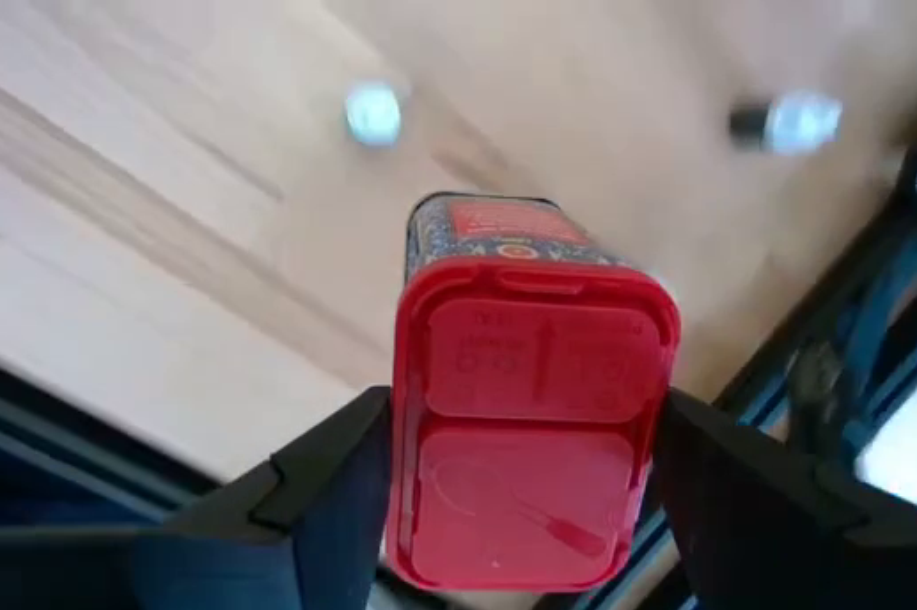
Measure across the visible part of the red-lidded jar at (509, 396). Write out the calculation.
Physical size ≈ 4.6 cm
Endpoints: (392, 388), (660, 407)
Apparent size = √((660 − 392)² + (407 − 388)²) = 269 px
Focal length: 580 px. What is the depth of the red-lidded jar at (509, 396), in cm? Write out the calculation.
Distance from the camera = focal length × physical size / apparent size = 580 × 4.6 / 269 = 9.9 cm
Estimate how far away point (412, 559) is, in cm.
10.6
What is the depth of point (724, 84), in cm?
24.6
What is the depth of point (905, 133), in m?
0.268
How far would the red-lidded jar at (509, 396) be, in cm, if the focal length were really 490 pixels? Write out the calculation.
Distance from the camera = focal length × physical size / apparent size = 490 × 4.6 / 269 = 8.4 cm
